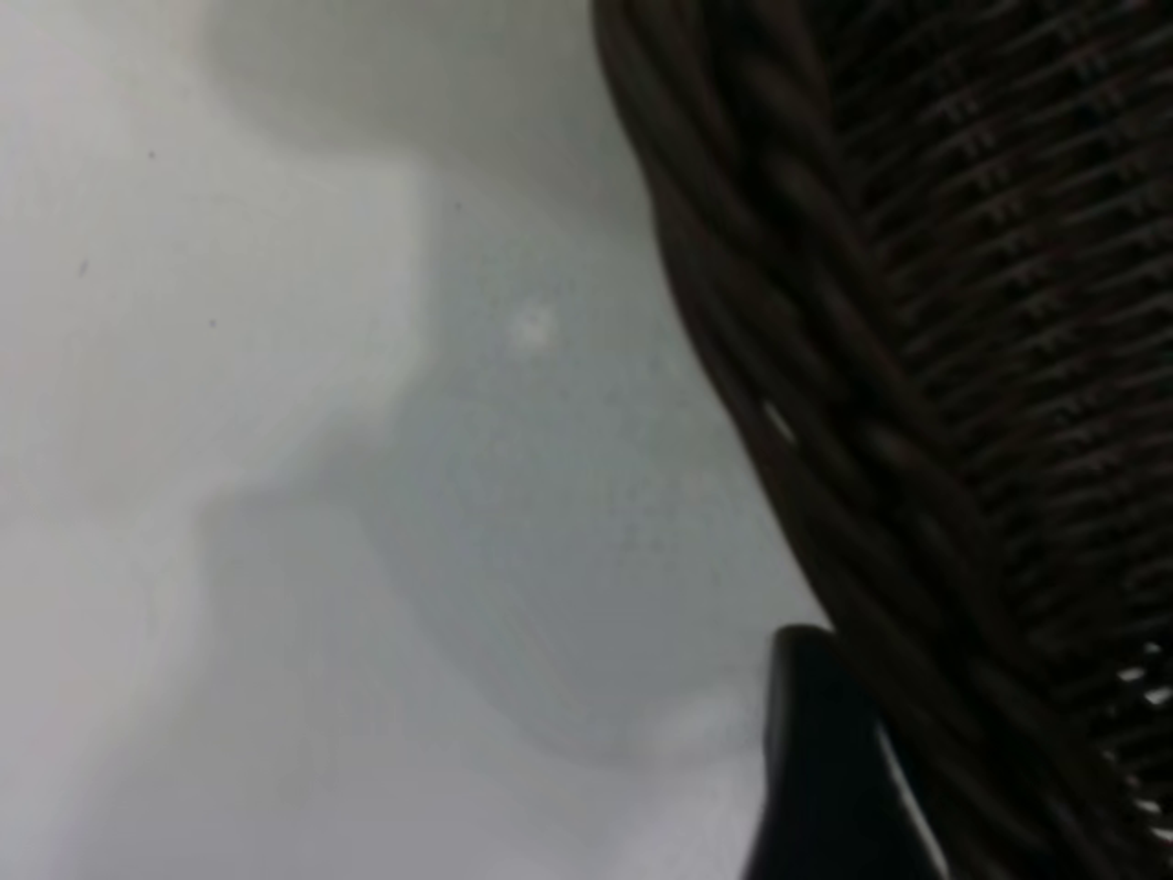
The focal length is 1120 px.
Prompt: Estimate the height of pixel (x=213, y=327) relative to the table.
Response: 0.0 centimetres

